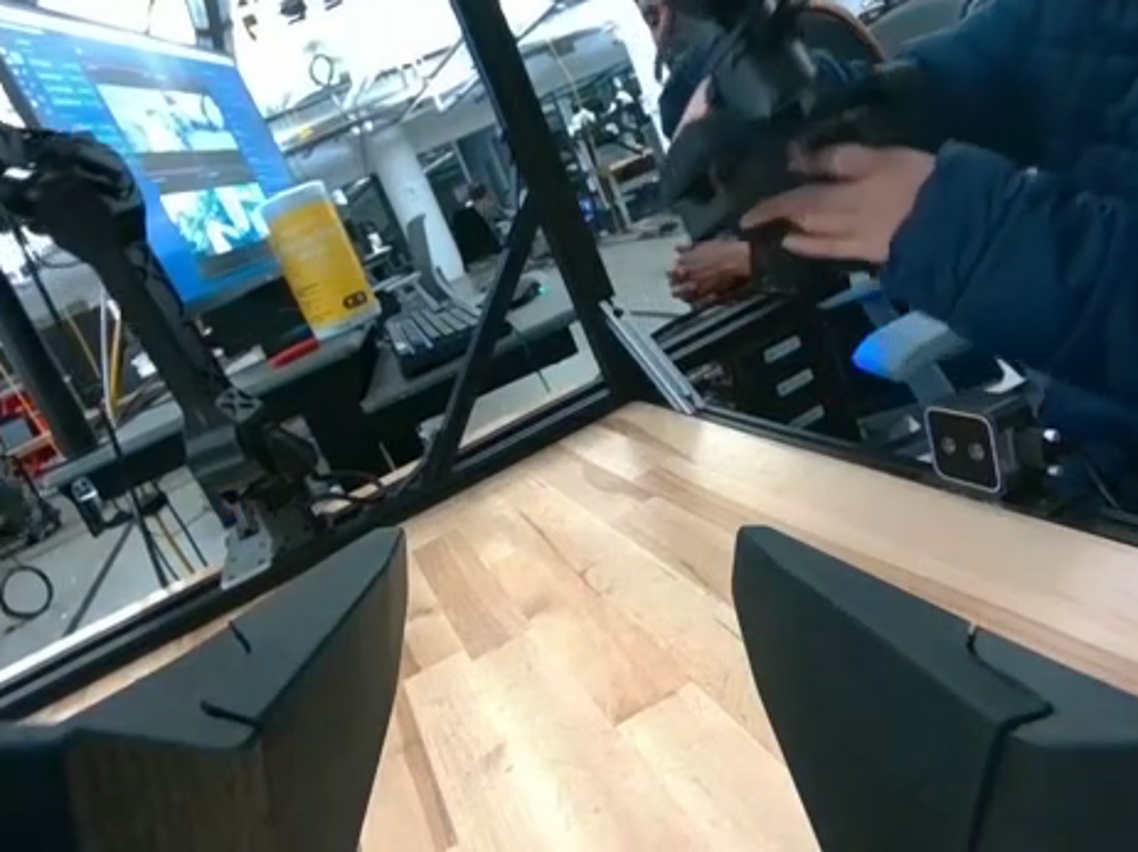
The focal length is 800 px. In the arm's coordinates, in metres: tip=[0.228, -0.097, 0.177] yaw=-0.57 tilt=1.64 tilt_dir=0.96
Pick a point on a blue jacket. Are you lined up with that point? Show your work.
Blue jacket: pixel (1089, 247)
Going straight down, the gripper lands: below the picture
Offset right in the picture ≈ 0.260 m
Offset up in the picture ≈ 0.287 m
Picture right, in the arm's axes = (cos(yaw), sin(yaw)) = (cos(-0.57), sin(-0.57)) = (0.842, -0.540)
Picture up, in the arm's axes = (-sin(yaw), cos(yaw)) = (0.540, 0.842)
Move = offset right × picture right + offset up × picture up = 0.260 × (0.842, -0.540) + 0.287 × (0.540, 0.842) = (0.374, 0.101) m
Goal = tip + move = (0.228, -0.097) + (0.374, 0.101) = (0.602, 0.004) m
Length of the move = √(0.374² + 0.101²) = 0.387 m
Lined up (within 0.02 m)? 0.387 ≥ 0.02, so no
